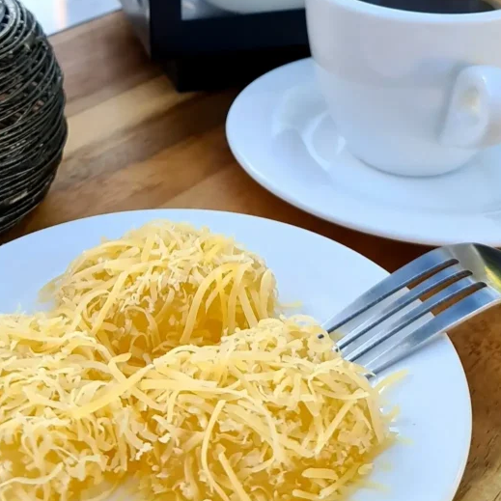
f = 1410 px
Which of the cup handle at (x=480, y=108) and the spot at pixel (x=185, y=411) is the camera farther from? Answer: cup handle at (x=480, y=108)
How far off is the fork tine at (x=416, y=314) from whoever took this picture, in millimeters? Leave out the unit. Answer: 404
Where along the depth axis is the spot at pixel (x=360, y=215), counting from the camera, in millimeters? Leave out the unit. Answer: 454
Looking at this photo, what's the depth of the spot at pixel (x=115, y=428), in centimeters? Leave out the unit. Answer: 36.5
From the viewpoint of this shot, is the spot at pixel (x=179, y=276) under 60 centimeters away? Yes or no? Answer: Yes.
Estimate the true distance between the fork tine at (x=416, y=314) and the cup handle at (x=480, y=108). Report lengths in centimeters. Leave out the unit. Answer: 8.7
